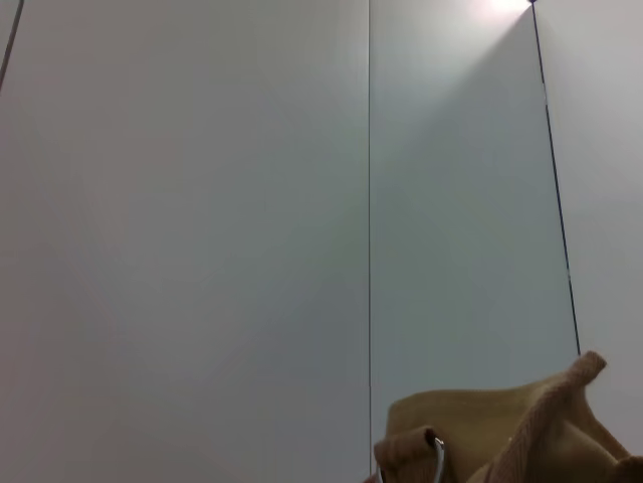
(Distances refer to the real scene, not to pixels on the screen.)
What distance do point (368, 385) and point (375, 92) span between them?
372mm

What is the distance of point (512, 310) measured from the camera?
815 mm

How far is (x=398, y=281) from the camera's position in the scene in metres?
0.71

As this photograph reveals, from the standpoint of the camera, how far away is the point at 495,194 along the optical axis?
870 mm

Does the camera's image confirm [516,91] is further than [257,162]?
Yes

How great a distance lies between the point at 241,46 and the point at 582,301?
0.59m

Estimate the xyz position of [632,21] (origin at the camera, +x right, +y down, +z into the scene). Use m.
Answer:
(0.476, -0.334, 0.926)

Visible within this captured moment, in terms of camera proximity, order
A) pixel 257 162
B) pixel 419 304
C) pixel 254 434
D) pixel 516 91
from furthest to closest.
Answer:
pixel 516 91, pixel 419 304, pixel 257 162, pixel 254 434

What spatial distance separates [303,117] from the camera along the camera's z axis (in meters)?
0.69

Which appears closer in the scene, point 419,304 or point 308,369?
point 308,369

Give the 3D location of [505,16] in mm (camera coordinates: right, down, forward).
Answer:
(319, -380, 1031)

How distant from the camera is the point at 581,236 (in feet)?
2.98

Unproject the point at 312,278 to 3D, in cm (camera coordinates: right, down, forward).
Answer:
(-0.2, 3.5, 63.2)

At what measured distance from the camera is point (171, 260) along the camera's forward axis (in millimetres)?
542

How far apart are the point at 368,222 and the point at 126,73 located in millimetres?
303

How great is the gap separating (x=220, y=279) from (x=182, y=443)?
14.6 cm

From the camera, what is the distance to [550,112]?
1.01 metres

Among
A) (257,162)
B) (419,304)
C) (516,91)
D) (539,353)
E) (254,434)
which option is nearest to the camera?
(254,434)

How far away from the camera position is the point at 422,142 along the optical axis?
0.81m

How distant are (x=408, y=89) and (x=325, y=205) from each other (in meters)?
0.25

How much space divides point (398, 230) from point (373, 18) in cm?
29.9

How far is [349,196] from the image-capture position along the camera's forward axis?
69.9 cm

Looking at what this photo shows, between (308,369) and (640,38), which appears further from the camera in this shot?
(640,38)
